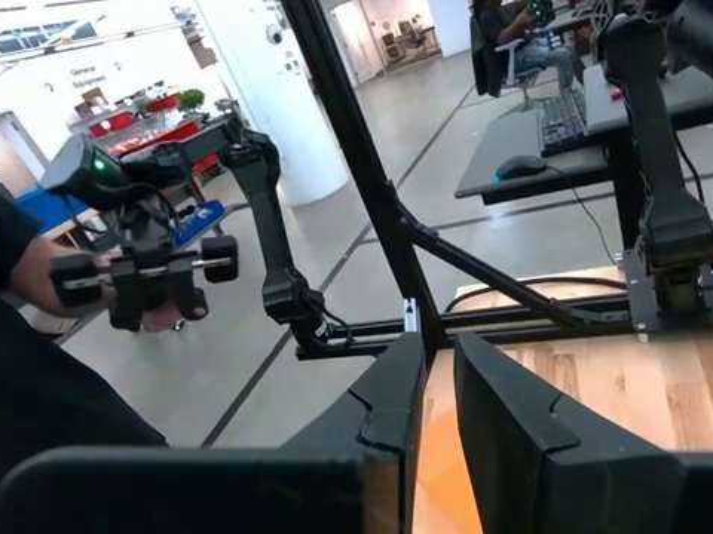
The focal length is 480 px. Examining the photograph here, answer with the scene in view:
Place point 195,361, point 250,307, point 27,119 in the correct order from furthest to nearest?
1. point 27,119
2. point 250,307
3. point 195,361

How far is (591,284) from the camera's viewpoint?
0.772 m

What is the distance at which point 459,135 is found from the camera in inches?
197.60

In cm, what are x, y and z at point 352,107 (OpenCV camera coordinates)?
(-0.4, -20.9, 63.4)

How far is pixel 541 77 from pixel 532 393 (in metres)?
4.235

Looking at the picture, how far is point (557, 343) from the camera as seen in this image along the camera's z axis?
2.259 feet

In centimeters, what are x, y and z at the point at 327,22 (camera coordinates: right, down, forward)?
(-3.5, -30.2, 59.9)

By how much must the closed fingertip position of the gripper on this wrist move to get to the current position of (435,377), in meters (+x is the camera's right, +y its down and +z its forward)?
(0.104, 0.151, 0.623)

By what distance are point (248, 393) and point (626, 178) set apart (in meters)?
2.095

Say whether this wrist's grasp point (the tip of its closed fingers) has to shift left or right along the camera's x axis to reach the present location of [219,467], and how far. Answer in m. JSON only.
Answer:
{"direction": "left", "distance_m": 0.029}

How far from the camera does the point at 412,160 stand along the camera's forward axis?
4.912 metres

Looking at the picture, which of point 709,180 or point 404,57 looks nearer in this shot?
point 709,180

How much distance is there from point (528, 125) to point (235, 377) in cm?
207.0

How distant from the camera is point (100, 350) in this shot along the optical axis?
12.632 feet

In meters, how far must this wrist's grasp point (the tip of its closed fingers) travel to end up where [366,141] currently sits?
0.575

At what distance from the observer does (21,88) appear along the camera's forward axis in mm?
4797

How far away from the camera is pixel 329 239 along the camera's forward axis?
13.398ft

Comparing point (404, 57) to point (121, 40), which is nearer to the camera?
point (121, 40)

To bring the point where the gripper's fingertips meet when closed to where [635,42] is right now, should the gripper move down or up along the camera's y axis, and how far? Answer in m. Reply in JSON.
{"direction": "up", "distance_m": 0.282}

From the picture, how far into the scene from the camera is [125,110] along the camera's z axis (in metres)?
5.027

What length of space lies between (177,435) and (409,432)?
106.57 inches

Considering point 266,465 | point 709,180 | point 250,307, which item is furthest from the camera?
point 250,307

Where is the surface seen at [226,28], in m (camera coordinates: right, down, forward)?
(-1.104, -2.040, 4.200)

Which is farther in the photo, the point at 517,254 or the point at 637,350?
the point at 517,254

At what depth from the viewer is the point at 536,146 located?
1.226m

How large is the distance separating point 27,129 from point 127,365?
114.18 inches

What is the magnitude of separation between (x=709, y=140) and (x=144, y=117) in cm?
495.8
